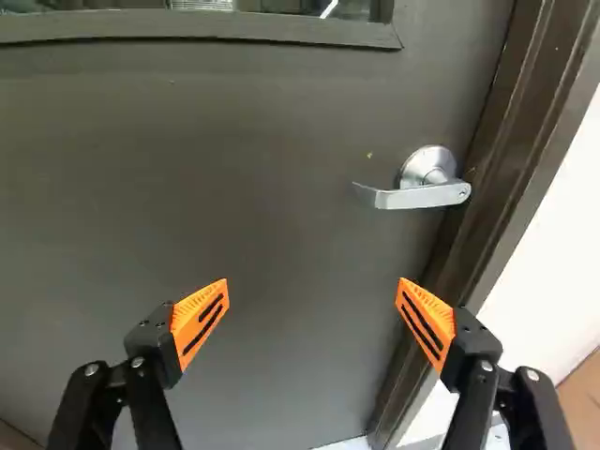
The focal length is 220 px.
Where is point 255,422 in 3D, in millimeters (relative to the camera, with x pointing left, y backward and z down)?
(146, -614, 522)

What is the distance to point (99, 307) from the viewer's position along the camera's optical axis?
33.4 cm

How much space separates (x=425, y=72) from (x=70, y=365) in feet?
2.331

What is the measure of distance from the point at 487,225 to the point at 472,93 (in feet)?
0.588

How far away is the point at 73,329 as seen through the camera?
0.343 metres

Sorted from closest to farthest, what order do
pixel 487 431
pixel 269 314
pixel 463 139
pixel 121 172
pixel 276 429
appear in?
pixel 487 431, pixel 121 172, pixel 463 139, pixel 269 314, pixel 276 429

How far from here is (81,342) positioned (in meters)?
0.359

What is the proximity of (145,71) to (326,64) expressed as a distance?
0.185 m

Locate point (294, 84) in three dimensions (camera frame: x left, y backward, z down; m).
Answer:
(0.015, -0.248, -0.166)

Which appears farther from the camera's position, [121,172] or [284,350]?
[284,350]

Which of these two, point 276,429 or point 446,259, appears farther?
point 276,429

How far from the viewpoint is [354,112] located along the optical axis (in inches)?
10.82

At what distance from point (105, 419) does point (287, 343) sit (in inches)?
15.71

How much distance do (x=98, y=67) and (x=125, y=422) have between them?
0.756 metres

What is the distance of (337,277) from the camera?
40.3 cm

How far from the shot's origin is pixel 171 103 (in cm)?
23.4

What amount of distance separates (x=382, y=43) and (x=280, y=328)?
45.9 centimetres

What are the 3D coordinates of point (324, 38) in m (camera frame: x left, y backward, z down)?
(-0.017, -0.224, -0.198)

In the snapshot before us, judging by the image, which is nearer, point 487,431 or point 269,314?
point 487,431

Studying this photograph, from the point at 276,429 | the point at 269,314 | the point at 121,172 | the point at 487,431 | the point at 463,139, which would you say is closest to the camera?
the point at 487,431

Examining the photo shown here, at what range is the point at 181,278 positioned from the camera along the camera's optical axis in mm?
338

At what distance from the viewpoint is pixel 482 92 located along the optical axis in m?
0.289

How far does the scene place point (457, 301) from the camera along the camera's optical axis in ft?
1.250
